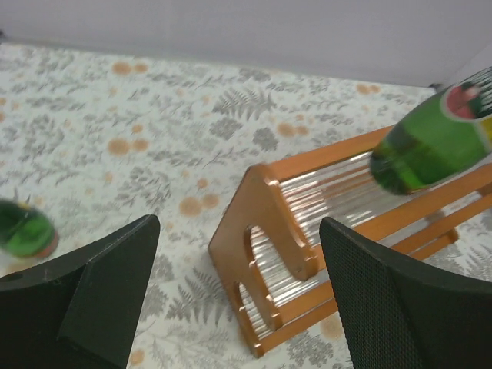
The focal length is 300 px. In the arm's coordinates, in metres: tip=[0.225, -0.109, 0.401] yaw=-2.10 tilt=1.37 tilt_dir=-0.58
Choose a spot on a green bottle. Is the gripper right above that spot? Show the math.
Green bottle: at (443, 137)
Spot straight below the gripper: (175, 307)
Gap right in the picture: about 0.164 m
Gap up in the picture: about 0.089 m
Picture right, in the arm's axes = (cos(yaw), sin(yaw)) = (cos(-2.10), sin(-2.10)) = (-0.505, -0.863)
Picture up, in the arm's axes = (-sin(yaw), cos(yaw)) = (0.863, -0.505)
Move = gap right * picture right + gap up * picture up = 0.164 * (-0.505, -0.863) + 0.089 * (0.863, -0.505) = (-0.006, -0.186) m
Goal = tip + move = (0.225, -0.109) + (-0.006, -0.186) = (0.219, -0.295) m
Length of the move = sqrt((-0.006)^2 + (-0.186)^2) = 0.186 m
Lined up (within 0.02 m)? 0.186 >= 0.02, so no
